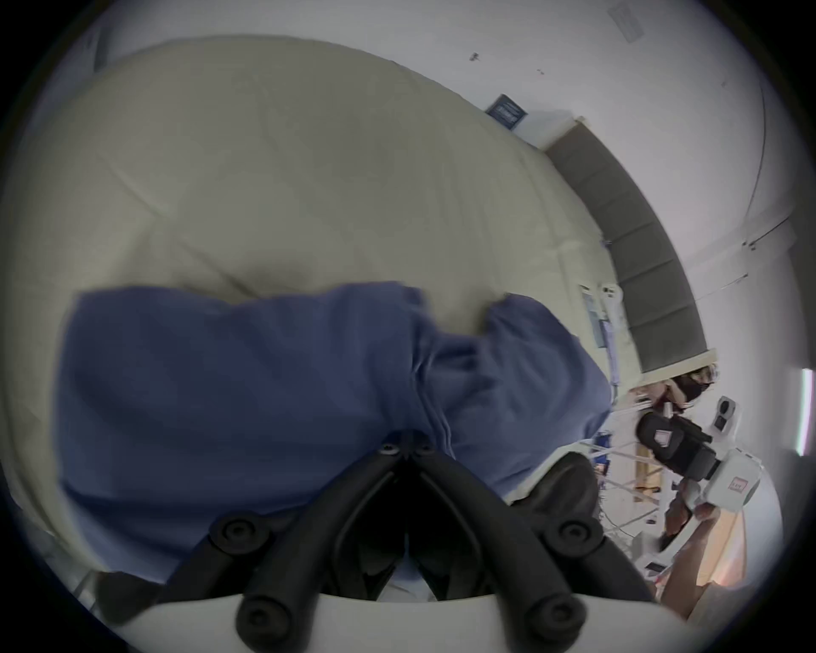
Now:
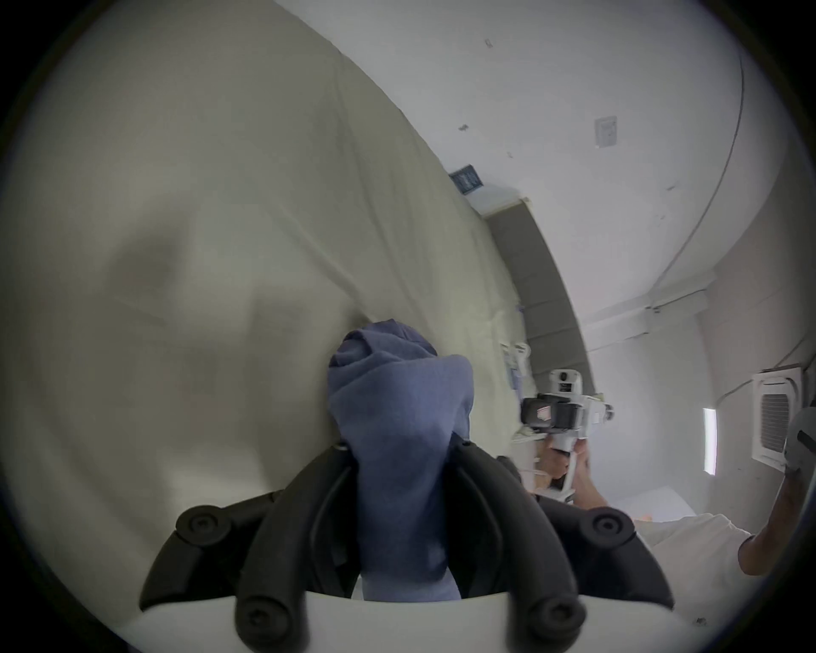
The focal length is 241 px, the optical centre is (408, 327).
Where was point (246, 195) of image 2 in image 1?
out of view
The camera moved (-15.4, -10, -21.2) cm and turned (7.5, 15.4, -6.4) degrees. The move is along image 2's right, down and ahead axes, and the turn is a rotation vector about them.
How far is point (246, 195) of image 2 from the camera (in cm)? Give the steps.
Same point in image 1: out of view, so can't triangulate
Depth ≈ 13.7 cm
